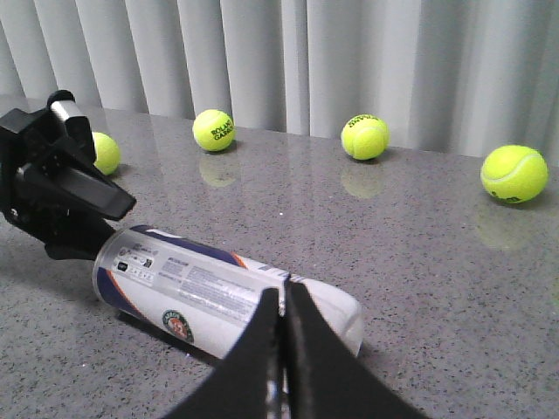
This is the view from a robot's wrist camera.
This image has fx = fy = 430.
> the camera and pixel [169, 24] less than 100 cm apart? Return a boolean.
True
> How far apart are pixel [295, 248] and the can near [200, 284] in real space, point to point, in centimetres? Reply in plain English.
About 16 cm.
> please estimate depth for pixel [295, 248]
(in centimetres) Reply in plain English.
About 45 cm.
